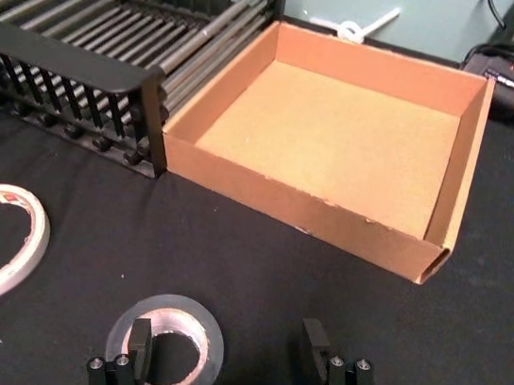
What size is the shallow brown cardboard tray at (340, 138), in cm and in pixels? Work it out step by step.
Actual span ≈ 20.0 cm
Edge pixels: (184, 107), (469, 185)
Span in pixels = √((469 − 184)² + (185 − 107)²) = 295 px
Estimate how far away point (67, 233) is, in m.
0.261
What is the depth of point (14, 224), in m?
0.267
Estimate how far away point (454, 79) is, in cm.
31.9
